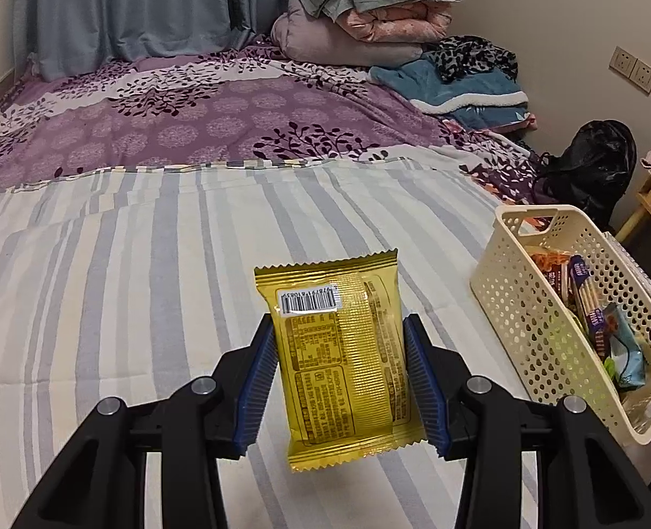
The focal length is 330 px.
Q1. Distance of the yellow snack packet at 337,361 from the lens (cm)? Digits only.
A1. 11.0

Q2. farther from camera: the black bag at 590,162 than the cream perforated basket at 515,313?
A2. Yep.

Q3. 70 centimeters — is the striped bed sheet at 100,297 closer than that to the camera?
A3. Yep.

